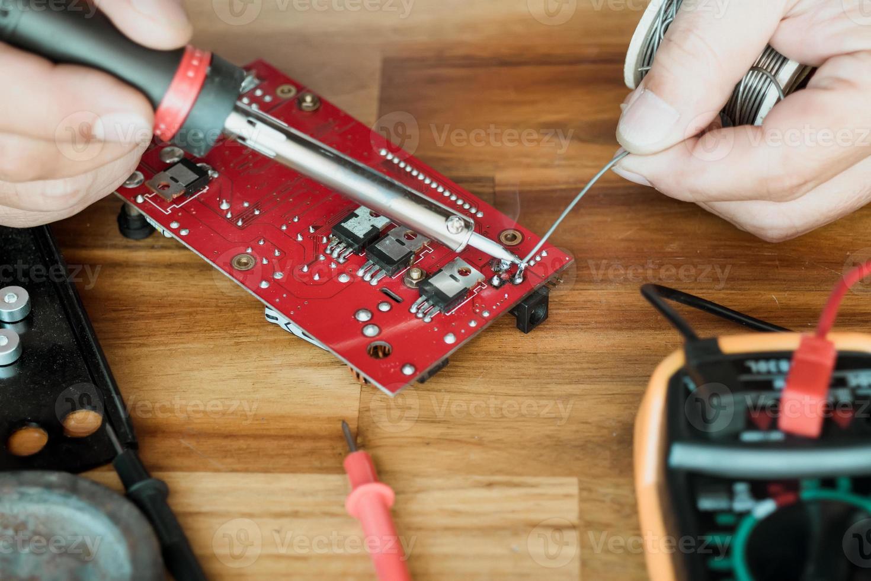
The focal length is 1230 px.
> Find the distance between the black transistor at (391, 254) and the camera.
It's about 31.9 centimetres away.
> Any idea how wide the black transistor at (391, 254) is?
1.0 centimetres
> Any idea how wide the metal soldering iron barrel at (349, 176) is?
0.9 centimetres wide.
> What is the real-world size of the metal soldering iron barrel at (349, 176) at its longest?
close to 6.8 centimetres
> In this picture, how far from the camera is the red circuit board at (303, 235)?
Roughly 33.0 centimetres.
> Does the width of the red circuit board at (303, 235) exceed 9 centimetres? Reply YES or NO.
NO
